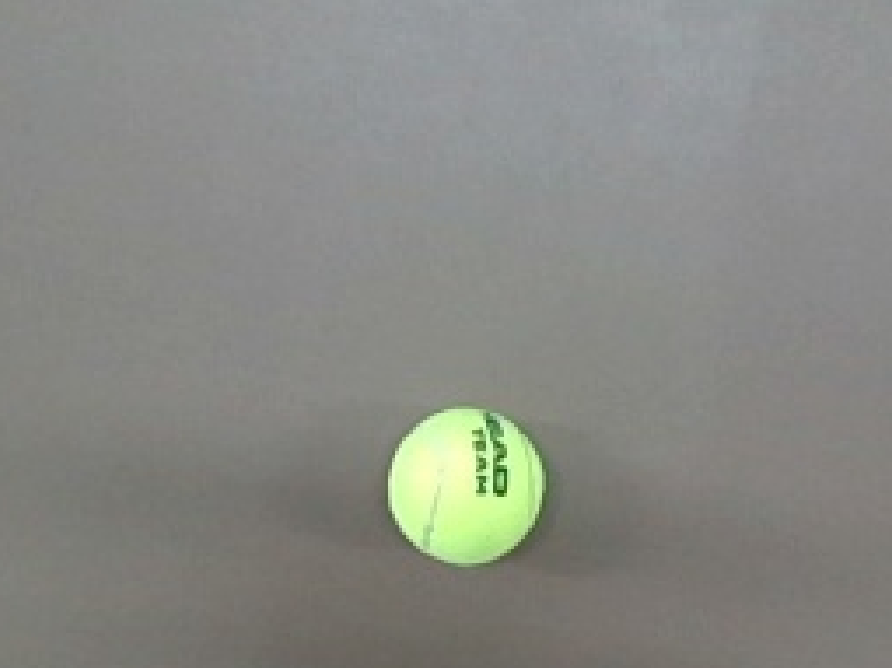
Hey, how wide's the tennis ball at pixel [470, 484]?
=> Looks like 0.067 metres.
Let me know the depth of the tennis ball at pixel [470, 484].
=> 0.552 metres from the camera.
